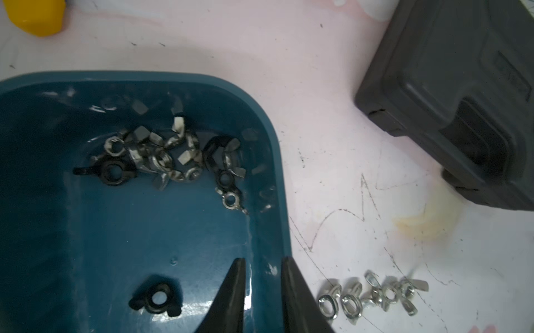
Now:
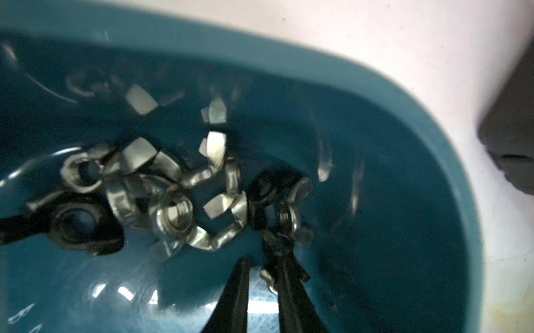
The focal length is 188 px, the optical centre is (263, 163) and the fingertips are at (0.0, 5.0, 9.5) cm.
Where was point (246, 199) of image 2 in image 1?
[201, 152]
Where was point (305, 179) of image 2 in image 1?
[234, 139]
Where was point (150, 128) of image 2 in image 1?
[145, 121]
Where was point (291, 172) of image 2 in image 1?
[226, 136]
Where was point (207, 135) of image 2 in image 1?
[174, 119]
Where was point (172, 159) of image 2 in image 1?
[157, 135]
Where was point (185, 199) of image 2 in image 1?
[167, 155]
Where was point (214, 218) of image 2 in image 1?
[184, 164]
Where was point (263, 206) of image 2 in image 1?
[212, 156]
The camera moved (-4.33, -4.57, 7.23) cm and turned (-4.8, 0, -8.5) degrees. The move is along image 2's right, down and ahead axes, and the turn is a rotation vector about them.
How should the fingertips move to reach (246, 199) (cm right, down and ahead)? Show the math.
In image 1: (201, 152)
Lens distortion: small
Corrected for the turn = (201, 152) rotated by (4.8, 0, 8.5) degrees = (204, 127)
Shift in y = 127 - 199 = -72 px
Pixels from centre = 127 - 163 = -36 px
Depth = (focal length × move down - pixels from centre × move ahead) / shift = (188 × (-4.57) - (-36) × 7.23) / (-72) = (-859.16 - (-260.28)) / (-72) = -598.88 / (-72) = 8.3 cm
Right of the camera = (x - centre x) × depth / focal length = (246 - 263) × 8.3 / 188 = -0.8 cm
Down from the camera = (y - centre y) × depth / focal length = (199 - 163) × 8.3 / 188 = 1.6 cm
Offset = (right, down, depth) - fingertips = (-0.8, 1.6, 8.3) - (0.0, 5.0, 9.5) = (-0.8, -3.4, -1.2) cm
Would closing now pinch that exact spot? no
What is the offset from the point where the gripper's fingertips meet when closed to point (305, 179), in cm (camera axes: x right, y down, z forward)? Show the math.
In image 1: (234, 139)
Lens distortion: small
Corrected for the turn = (234, 139) rotated by (4.8, 0, 8.5) degrees = (239, 119)
Shift in x = 239 - 305 = -66 px
Pixels from centre = 239 - 263 = -24 px
Depth = (focal length × move right - pixels from centre × move ahead) / shift = (188 × (-4.33) - (-24) × 7.23) / (-66) = (-814.04 - (-173.52)) / (-66) = -640.52 / (-66) = 9.7 cm
Right of the camera = (x - centre x) × depth / focal length = (305 - 263) × 9.7 / 188 = 2.2 cm
Down from the camera = (y - centre y) × depth / focal length = (179 - 163) × 9.7 / 188 = 0.8 cm
Offset = (right, down, depth) - fingertips = (2.2, 0.8, 9.7) - (0.0, 5.0, 9.5) = (2.2, -4.2, 0.2) cm
Would closing now pinch that exact spot? no
